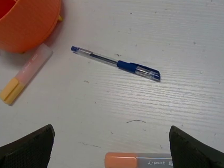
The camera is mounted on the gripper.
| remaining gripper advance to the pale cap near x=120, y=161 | 32 millimeters |
